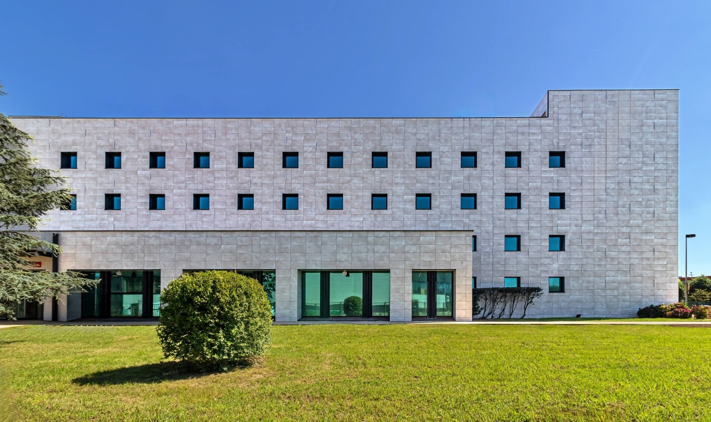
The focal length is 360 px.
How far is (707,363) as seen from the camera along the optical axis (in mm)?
9766

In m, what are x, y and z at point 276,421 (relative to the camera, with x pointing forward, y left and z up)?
(6.29, 1.37, -3.65)

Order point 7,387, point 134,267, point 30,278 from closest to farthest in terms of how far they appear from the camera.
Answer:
point 7,387, point 30,278, point 134,267

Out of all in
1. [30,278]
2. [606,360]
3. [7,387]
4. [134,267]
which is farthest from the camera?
[134,267]

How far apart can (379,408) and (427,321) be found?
44.4 feet

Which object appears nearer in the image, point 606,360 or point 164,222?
point 606,360

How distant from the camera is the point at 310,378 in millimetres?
8570

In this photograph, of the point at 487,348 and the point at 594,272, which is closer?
the point at 487,348

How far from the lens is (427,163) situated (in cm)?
2359

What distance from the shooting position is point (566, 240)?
912 inches

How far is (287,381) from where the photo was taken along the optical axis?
8359mm

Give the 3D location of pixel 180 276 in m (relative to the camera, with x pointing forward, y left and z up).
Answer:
(9.83, 4.74, -1.78)

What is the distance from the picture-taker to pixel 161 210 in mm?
22844

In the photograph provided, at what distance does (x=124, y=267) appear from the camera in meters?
19.9

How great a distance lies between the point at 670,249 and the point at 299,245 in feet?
76.7

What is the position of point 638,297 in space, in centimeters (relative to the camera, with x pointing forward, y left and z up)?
(2286, -1786, -546)

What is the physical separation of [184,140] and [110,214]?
257 inches

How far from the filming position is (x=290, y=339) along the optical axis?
13625mm

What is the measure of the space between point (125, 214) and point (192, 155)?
556 cm

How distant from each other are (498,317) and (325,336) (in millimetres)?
13385

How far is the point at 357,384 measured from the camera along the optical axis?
8062mm

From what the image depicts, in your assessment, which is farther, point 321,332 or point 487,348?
point 321,332

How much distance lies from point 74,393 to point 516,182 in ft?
76.8
